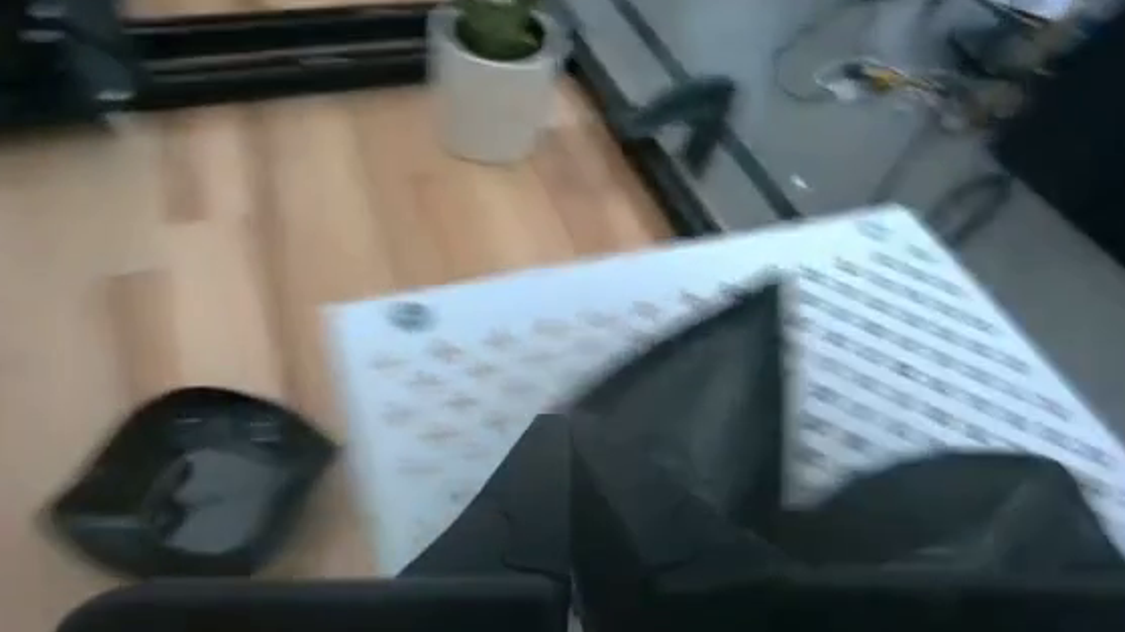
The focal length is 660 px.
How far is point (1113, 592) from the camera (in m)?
0.035
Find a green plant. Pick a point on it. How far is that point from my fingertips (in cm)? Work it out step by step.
Where the fingertips would meet: pixel (566, 442), depth ≈ 10.9 cm
Green plant: pixel (497, 29), depth ≈ 37.7 cm
Ahead = object depth - fingertip depth = 37.7 - 10.9 = 26.8 cm
Right of the fingertips ≈ -1.3 cm
Down from the fingertips ≈ -19.3 cm
Total distance = √(ahead² + right² + down²) = √(26.8² + (-1.3)² + (-19.3)²) = 33.1 cm
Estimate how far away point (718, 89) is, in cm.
44.9
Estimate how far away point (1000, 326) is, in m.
0.209
